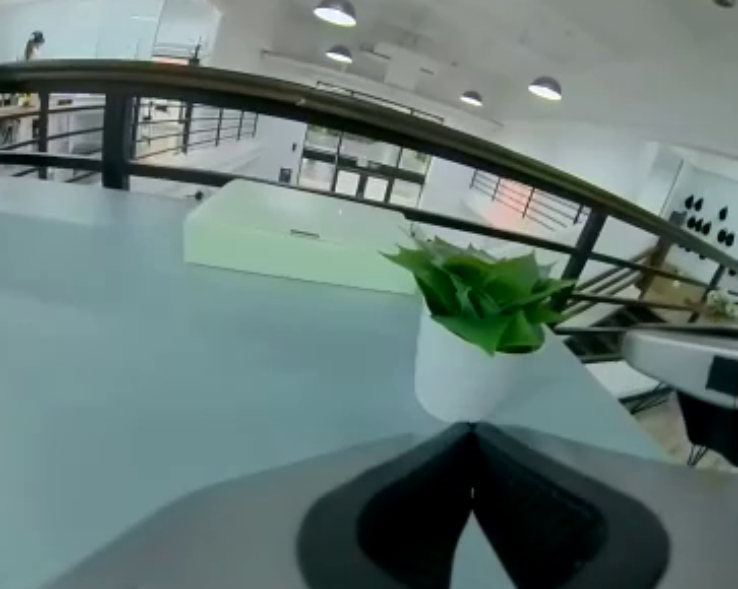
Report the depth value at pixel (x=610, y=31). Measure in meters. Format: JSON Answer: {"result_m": 2.41}
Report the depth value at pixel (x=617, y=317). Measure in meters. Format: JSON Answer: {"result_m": 2.83}
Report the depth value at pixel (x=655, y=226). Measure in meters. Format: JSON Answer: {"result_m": 0.83}
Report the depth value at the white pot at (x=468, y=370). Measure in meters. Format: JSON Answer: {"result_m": 0.23}
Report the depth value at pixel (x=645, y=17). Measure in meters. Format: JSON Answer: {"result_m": 1.80}
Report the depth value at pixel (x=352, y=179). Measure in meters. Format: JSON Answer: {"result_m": 7.57}
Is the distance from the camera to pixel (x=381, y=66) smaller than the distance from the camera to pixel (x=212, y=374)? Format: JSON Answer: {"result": false}
